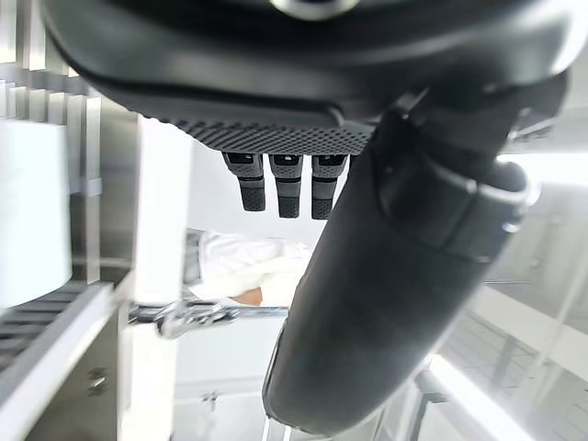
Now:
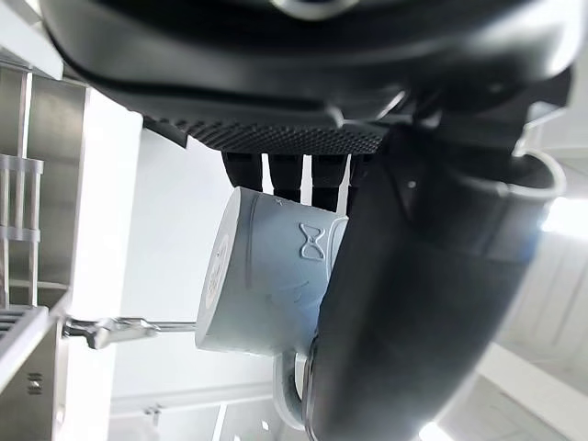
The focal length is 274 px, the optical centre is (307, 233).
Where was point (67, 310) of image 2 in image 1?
[131, 294]
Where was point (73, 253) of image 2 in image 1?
[133, 225]
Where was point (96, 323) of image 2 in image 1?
[163, 308]
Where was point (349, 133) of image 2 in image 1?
on the gripper
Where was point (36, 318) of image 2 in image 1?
[96, 298]
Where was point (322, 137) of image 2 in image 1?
on the gripper
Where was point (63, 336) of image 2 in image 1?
[127, 324]
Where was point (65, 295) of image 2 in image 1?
[128, 274]
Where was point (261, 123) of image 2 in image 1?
on the gripper
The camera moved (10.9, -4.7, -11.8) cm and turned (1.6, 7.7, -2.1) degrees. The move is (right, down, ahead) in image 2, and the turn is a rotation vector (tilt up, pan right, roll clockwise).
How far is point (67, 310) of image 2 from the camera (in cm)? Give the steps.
Same point in image 1: (131, 294)
Lens distortion: small
Without the rotation = (131, 294) rotated by (-1.6, -7.7, 2.1) degrees = (70, 301)
Shift in y = 301 − 310 = -9 px, too small to triangulate
Estimated depth ≈ 50.0 cm
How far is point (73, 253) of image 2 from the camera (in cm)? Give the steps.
Same point in image 1: (133, 225)
Lens distortion: small
Without the rotation = (133, 225) rotated by (-1.6, -7.7, 2.1) degrees = (77, 224)
Shift in y = 224 − 253 = -29 px
Pixels from centre = 224 − 233 = -9 px
Depth = (focal length × move down − pixels from centre × move ahead) / shift = (274 × (-4.7) − (-9) × (-11.8)) / (-29) = (-1287.8 − 106.2) / (-29) = -1394 / (-29) = 48.1 cm
